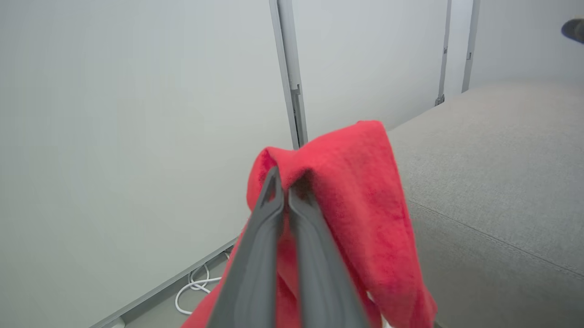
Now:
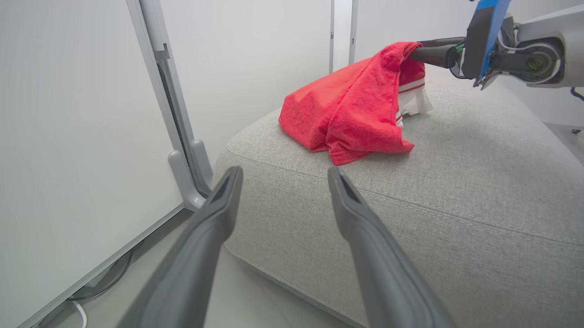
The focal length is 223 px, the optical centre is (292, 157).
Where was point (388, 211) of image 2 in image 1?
[461, 237]
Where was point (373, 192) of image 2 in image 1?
[452, 221]
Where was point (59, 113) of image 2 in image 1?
[237, 134]
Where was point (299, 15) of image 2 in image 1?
[409, 39]
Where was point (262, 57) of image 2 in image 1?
[369, 83]
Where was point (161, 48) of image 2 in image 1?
[295, 87]
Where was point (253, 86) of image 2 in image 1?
[359, 108]
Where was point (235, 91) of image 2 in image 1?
[343, 114]
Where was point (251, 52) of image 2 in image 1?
[360, 80]
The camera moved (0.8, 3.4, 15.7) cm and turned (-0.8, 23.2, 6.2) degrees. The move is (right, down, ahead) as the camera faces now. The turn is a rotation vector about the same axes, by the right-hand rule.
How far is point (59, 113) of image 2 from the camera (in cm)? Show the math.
Same point in image 1: (237, 134)
Lens distortion: too large to triangulate
Depth by eye ≈ 37.8 cm
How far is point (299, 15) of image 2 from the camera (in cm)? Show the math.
Same point in image 1: (409, 39)
Lens distortion: small
Without the rotation = (409, 39) rotated by (0.8, -23.2, -6.2) degrees = (298, 41)
Disparity in y = 41 − 15 = 26 px
Pixels from centre = 41 − 157 = -116 px
Depth = (focal length × move down − pixels from centre × move ahead) / disparity = (223 × 3.4 − (-116) × 15.7) / 26 = (758.2 − (-1821.2)) / 26 = 2579.4 / 26 = 99.2 cm
